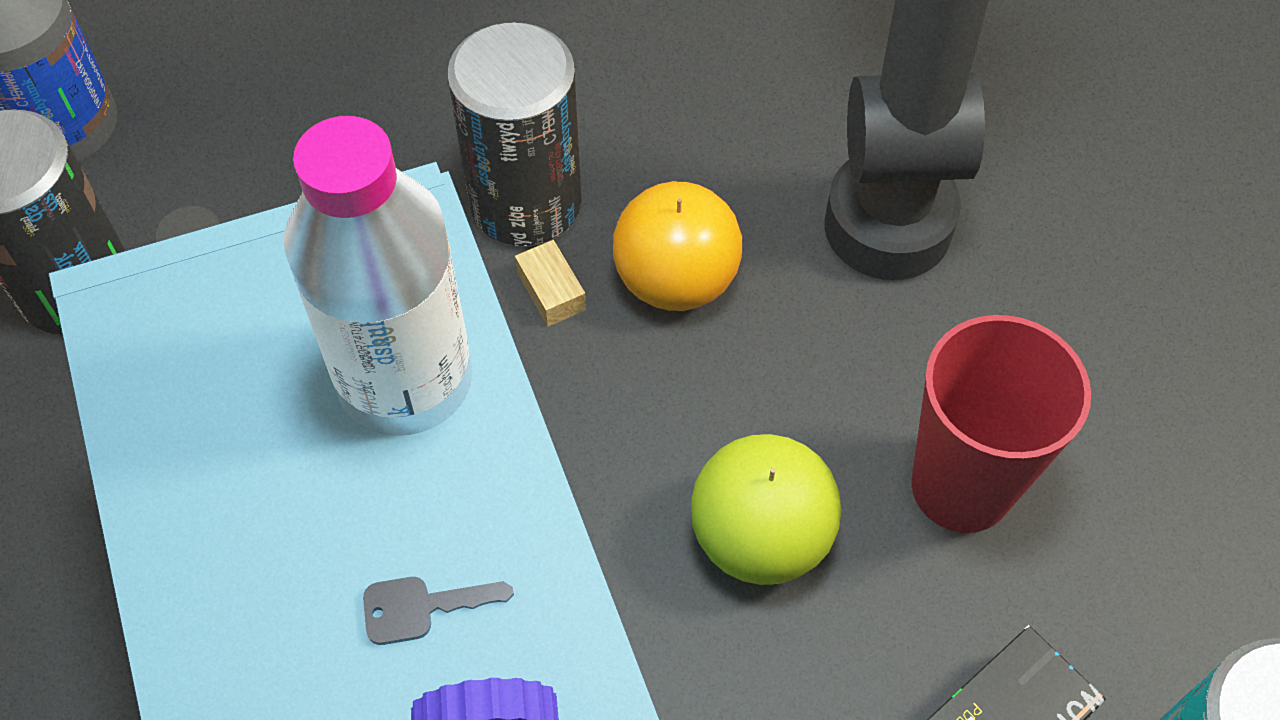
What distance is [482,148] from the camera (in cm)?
76.6

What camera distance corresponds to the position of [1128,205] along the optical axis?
859mm

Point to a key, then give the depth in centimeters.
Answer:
[417,606], 51.8 centimeters

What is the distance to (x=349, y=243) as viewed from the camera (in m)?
0.461

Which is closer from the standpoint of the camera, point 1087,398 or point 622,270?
point 1087,398

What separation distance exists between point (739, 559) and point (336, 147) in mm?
327

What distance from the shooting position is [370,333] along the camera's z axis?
0.490m

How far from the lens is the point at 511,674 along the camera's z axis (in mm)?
509

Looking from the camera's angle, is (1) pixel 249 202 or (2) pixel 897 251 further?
(1) pixel 249 202

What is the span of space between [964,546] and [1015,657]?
8.2cm

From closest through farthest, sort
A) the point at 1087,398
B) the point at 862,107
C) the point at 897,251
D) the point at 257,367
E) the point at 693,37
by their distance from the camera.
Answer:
the point at 257,367
the point at 1087,398
the point at 862,107
the point at 897,251
the point at 693,37

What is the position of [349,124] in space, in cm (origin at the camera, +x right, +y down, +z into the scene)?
(-9.1, -7.4, 45.5)

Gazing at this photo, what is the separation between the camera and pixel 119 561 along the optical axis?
1.738ft

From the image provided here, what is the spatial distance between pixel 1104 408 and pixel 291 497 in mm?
457

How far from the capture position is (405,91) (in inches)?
35.48

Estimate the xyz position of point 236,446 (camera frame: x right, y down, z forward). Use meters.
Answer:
(-0.154, 0.033, 0.553)

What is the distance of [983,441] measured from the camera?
768mm

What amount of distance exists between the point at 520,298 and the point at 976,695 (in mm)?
331
